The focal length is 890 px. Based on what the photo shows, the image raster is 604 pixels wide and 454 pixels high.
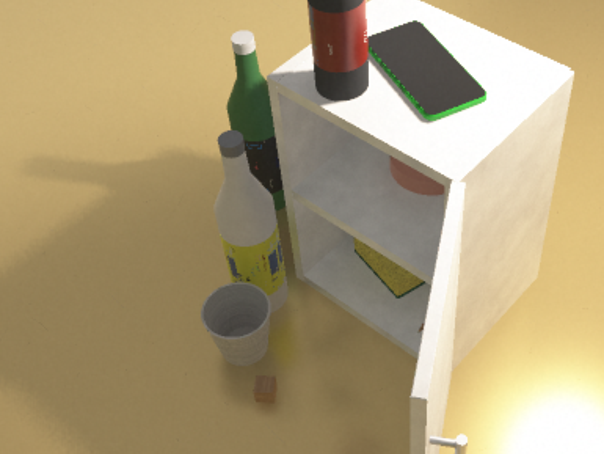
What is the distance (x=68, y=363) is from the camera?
122.9 centimetres

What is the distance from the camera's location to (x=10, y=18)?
1.779m

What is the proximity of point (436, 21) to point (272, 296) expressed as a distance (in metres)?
0.429

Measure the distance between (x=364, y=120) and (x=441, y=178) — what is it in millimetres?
114

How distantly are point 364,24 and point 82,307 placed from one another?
61.8cm

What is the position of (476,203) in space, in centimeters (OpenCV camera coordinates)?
(18.6, -2.5, 94.6)

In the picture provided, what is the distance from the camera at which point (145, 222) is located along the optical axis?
138.9cm

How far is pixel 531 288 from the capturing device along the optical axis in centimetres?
124.2

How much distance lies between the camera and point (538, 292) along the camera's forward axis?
4.052 ft

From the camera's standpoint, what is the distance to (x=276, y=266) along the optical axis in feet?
3.929

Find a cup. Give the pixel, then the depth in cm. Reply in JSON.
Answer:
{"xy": [239, 318], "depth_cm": 122.6}

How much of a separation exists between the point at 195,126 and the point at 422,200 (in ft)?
1.797

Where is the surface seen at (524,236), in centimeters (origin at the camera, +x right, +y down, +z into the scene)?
(28.3, 1.2, 112.2)

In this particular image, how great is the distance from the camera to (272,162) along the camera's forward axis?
130.5cm

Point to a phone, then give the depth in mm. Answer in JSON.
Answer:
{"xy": [425, 71], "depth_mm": 987}

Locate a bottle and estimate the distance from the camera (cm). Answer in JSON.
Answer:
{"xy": [254, 117], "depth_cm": 123.8}

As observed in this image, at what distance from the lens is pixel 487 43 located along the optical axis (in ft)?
3.360
